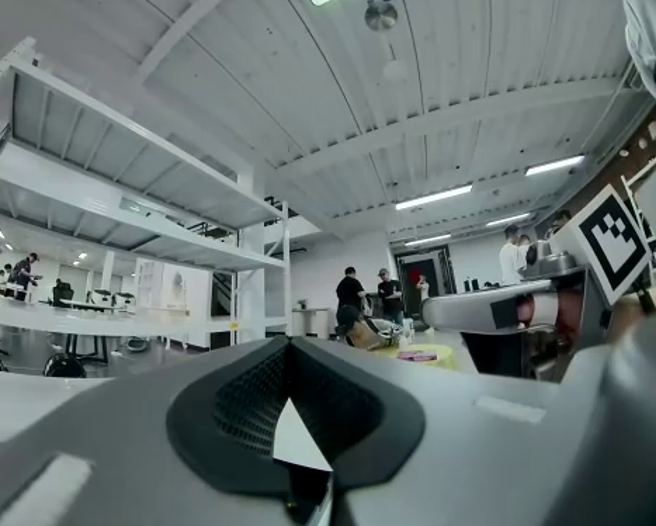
Between point (122, 92) and point (349, 152), the lens is nearest to point (122, 92).
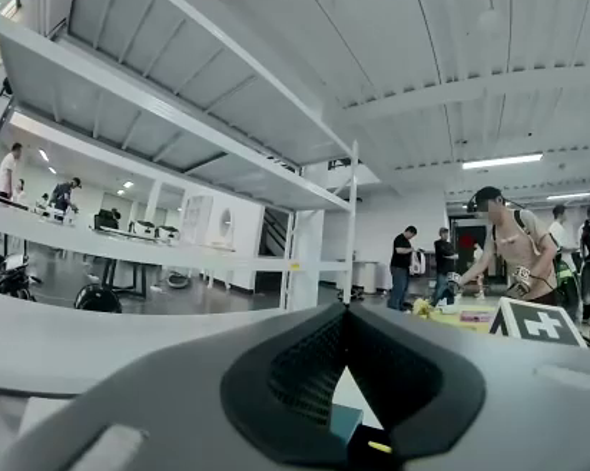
Between point (404, 78) and point (377, 262), the lens is nearest to point (404, 78).
